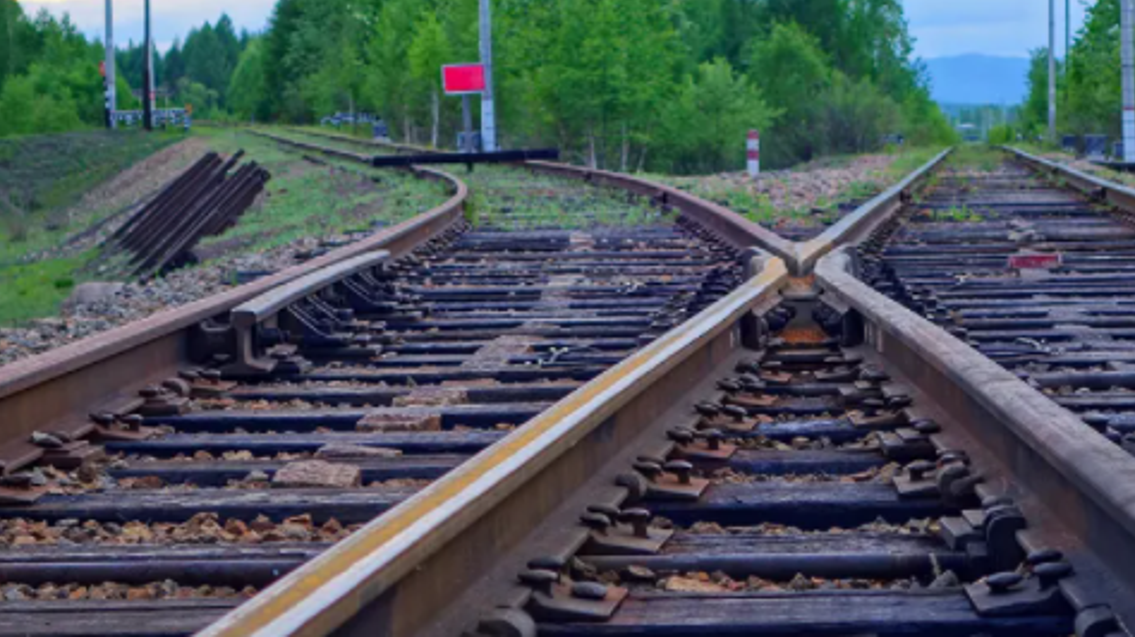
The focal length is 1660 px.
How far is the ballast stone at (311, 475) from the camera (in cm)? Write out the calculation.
Edges: (274, 473), (361, 474)
Actual size ≈ 22.8 cm
Size in the image = √((361 - 274)² + (474 - 473)²) = 87 px
Distance = focal length · actual size / size in the image = 1660 · 22.8 / 87 = 435.0 cm
